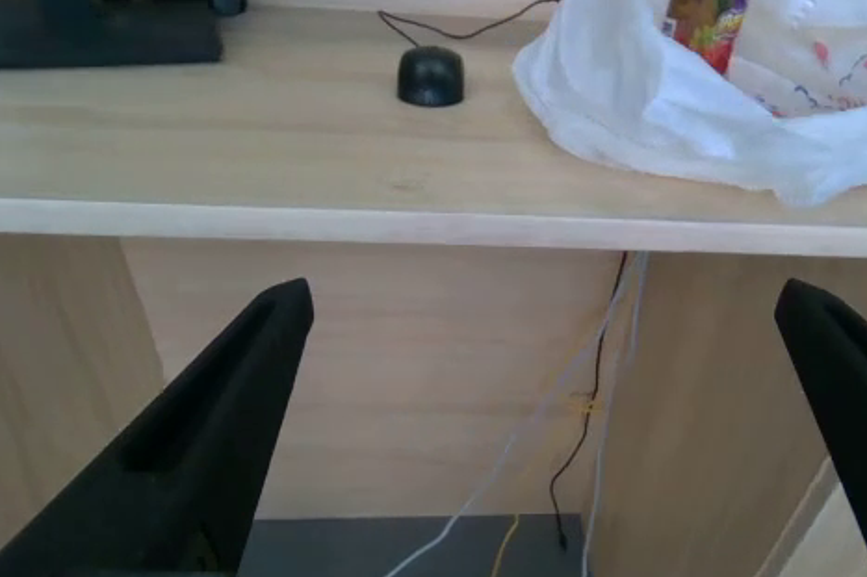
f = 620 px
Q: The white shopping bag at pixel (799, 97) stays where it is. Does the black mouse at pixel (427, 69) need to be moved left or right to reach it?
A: Right
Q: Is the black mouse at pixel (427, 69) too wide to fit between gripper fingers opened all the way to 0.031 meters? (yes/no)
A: Yes
